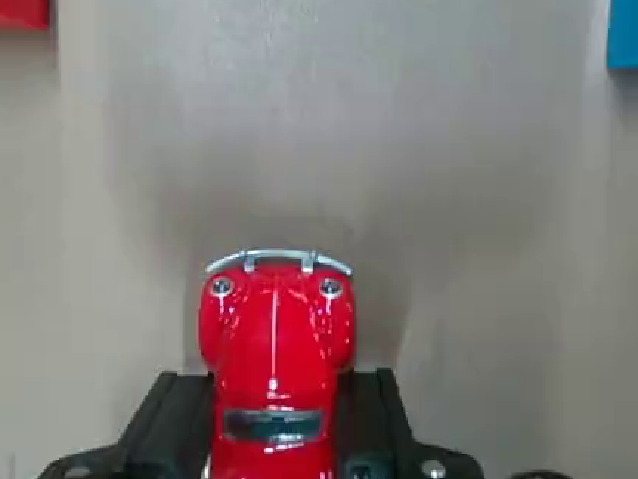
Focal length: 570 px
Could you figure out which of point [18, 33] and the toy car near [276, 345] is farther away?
Point [18, 33].
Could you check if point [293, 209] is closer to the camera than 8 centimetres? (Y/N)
N.
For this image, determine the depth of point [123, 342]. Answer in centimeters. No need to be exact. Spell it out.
Nineteen centimetres.
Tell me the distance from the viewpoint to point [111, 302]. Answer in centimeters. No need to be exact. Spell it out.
Eighteen centimetres.
